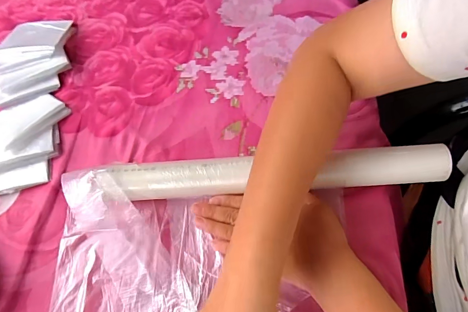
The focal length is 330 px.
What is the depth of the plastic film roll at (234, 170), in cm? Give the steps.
Opposite edges: (62, 182), (450, 157)
Real size ≈ 41.2 cm
Size in the image = √((450 - 62)² + (182 - 157)²) = 389 px
Depth = focal length · real size / size in the image = 330 · 41.2 / 389 = 35.0 cm
